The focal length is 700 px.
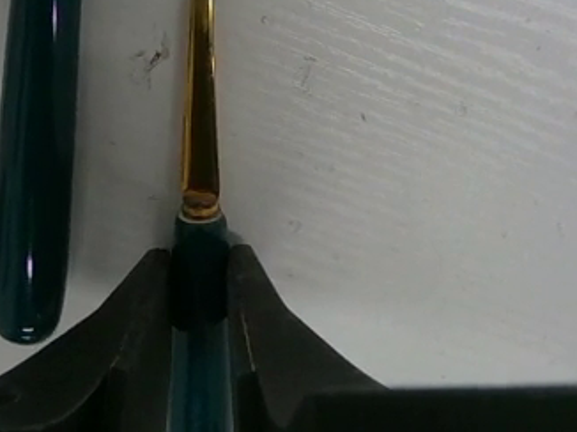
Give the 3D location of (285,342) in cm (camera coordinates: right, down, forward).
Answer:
(-0.1, 1.6, 9.3)

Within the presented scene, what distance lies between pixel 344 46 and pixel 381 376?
0.078m

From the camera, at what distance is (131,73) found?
5.15 inches

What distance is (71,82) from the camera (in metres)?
0.124

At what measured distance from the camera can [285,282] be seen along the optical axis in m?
0.154

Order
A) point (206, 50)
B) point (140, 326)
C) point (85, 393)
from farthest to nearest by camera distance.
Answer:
point (206, 50) > point (140, 326) > point (85, 393)

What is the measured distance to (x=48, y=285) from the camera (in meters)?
0.134

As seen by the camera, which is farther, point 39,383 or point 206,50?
point 206,50

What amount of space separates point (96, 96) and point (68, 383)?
7.0 centimetres

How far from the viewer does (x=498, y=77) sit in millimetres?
135

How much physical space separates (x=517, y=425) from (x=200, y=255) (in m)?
0.110

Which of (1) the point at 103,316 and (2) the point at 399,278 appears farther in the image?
(2) the point at 399,278

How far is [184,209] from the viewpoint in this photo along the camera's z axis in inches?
5.53

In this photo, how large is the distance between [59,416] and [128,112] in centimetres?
8.3

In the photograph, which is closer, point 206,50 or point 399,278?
point 206,50

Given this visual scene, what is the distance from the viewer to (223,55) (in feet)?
0.427

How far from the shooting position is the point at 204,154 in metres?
0.135

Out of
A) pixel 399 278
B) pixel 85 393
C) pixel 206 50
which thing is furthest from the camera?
pixel 399 278

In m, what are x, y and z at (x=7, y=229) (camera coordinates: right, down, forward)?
(-0.053, 0.003, 0.128)

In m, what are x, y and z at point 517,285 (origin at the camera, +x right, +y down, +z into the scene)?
(0.049, 0.015, 0.158)

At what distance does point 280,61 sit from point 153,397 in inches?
2.57

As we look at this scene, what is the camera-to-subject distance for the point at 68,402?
0.070 m

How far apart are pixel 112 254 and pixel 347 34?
67mm
